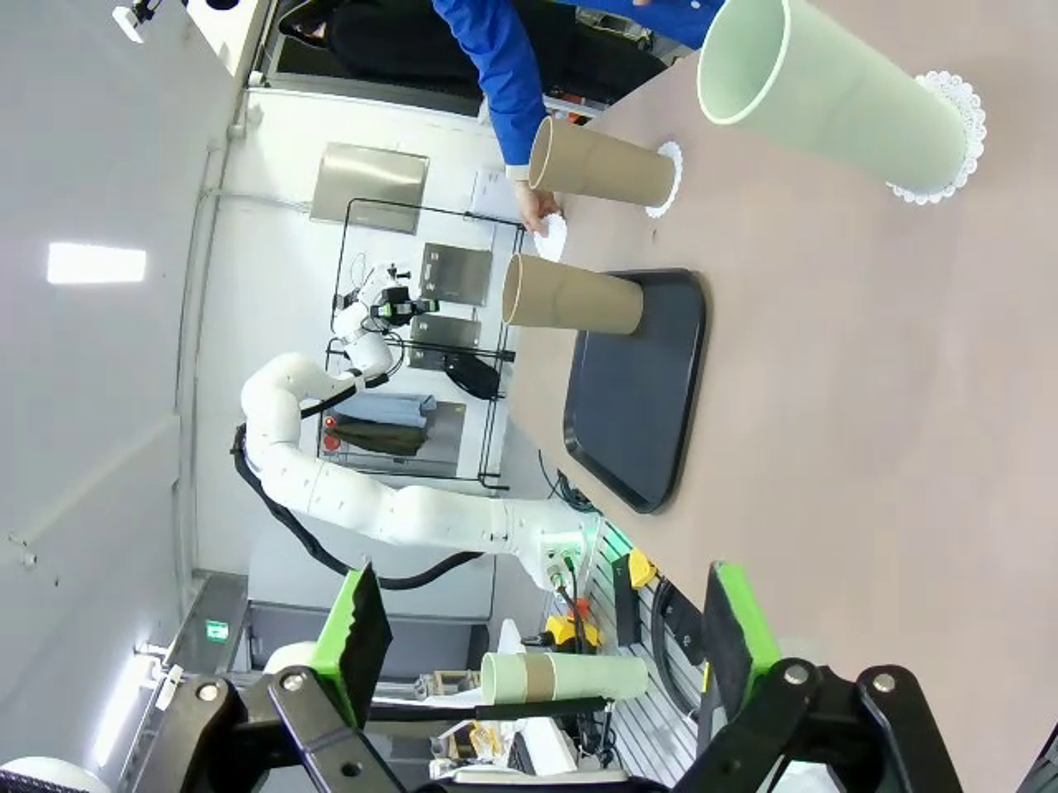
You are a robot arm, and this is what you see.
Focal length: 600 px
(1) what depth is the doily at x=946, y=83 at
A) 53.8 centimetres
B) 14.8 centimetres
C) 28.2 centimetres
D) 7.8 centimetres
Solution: C
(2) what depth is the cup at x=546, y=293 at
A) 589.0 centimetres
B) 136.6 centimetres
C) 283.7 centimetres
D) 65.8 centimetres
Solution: D
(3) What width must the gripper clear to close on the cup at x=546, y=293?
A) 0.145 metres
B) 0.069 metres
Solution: B
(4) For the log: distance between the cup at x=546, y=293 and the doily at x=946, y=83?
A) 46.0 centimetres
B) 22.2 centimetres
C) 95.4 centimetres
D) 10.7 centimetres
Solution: A
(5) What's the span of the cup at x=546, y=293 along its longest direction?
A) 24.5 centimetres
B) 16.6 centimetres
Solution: B
